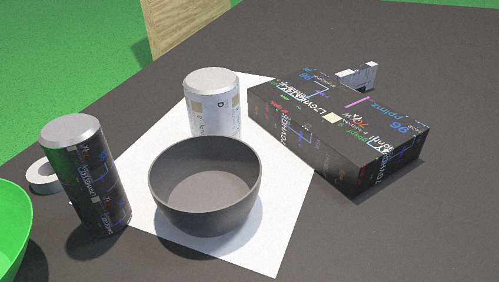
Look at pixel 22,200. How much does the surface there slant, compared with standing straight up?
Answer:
27 deg
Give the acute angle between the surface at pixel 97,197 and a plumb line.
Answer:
0 deg
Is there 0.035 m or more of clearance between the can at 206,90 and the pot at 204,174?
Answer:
no
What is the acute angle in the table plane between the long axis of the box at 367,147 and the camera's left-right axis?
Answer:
56 deg
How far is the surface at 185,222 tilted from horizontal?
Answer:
82 deg
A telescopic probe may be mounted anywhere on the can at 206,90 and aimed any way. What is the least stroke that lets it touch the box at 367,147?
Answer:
0.043 m
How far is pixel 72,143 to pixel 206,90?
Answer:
0.166 m
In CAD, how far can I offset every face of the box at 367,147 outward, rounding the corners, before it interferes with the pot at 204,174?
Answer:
0.083 m
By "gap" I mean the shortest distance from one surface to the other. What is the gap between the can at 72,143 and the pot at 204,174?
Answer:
0.030 m
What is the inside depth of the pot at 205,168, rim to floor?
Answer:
0.051 m
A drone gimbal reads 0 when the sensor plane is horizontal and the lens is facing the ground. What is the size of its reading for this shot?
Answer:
52 deg
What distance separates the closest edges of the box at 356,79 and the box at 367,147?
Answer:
0.018 m
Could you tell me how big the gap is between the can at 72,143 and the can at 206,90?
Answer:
0.119 m
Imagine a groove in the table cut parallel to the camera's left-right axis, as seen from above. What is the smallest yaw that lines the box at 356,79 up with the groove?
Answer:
32 deg
